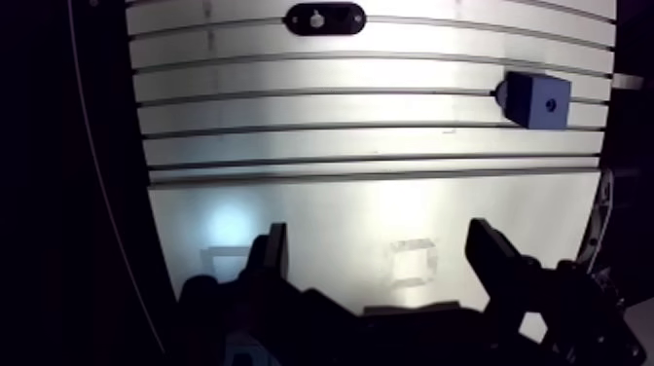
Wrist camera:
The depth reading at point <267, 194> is 54.6 centimeters.
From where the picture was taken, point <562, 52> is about 47.6 centimeters away.
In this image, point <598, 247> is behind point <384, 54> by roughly 10.2 centimeters.
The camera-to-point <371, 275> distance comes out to 61.0 centimeters.
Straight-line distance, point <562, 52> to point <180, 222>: 67.3 centimeters.
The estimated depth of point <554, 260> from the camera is 62.9 centimeters.
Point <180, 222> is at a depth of 55.9 centimeters.
